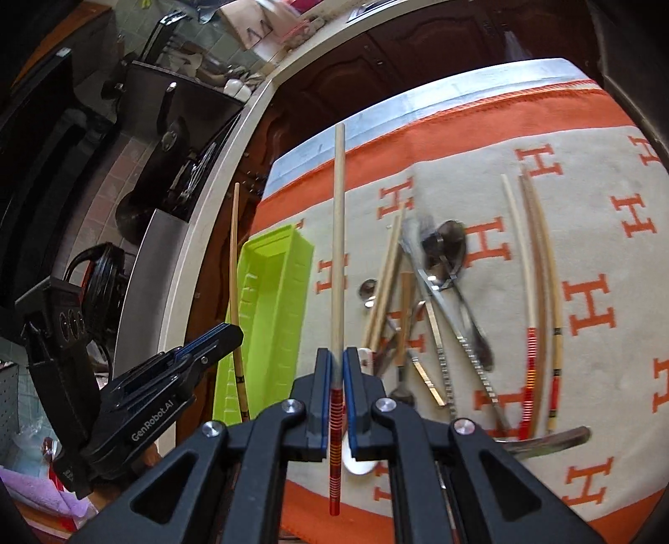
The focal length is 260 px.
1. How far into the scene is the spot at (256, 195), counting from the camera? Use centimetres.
It's about 58.5 cm away.
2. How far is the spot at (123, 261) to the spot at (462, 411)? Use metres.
Straight line: 0.735 m.
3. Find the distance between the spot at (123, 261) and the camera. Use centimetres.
48.4 cm from the camera.
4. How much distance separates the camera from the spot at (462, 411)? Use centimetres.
Around 16.6 cm.
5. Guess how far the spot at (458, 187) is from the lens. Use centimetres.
Roughly 22.6 cm.
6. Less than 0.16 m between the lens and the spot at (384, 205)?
Nope
